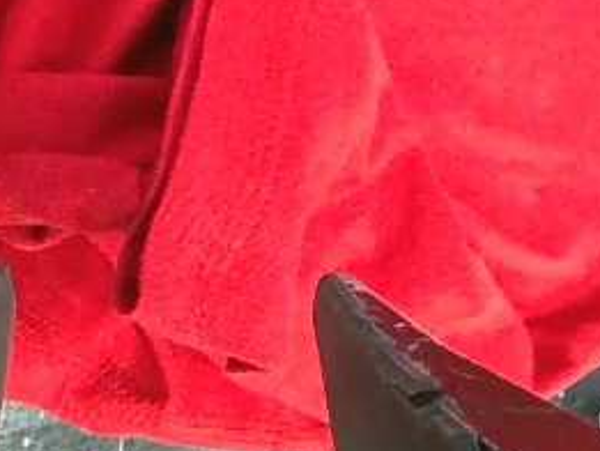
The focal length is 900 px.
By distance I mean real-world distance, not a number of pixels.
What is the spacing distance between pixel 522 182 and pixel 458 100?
0.152 feet

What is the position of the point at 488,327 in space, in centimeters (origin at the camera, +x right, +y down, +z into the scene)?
(6.1, 3.3, 30.8)

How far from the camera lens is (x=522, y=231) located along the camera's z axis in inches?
13.02

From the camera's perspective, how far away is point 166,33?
0.697 ft

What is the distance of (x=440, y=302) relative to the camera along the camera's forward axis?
0.267m

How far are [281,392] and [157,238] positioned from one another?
0.100m

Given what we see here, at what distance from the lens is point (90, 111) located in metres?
0.195

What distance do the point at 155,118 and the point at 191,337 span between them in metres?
0.048

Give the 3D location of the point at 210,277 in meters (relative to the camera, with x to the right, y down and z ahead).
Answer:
(-0.019, 0.011, 0.188)

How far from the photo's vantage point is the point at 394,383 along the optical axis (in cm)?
10.5

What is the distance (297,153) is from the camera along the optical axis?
20.3 centimetres

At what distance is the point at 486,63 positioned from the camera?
0.314 metres

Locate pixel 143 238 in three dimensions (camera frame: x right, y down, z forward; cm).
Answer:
(-3.2, 0.3, 18.2)

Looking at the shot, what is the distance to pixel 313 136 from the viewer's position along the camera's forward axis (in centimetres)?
20.6

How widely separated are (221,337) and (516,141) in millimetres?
175

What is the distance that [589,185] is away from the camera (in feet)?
1.168
